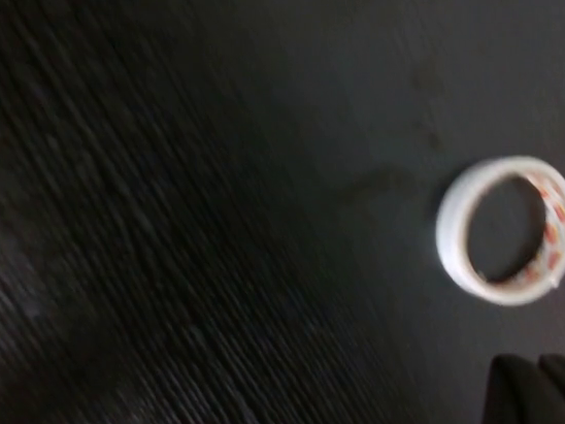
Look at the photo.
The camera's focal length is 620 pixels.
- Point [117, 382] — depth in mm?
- 349 millimetres.
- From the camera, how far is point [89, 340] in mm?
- 342 millimetres.
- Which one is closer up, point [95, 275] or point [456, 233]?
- Point [95, 275].
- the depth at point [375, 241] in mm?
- 397 millimetres.
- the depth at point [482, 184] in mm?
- 393 millimetres.
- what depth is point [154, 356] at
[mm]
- 355 millimetres.
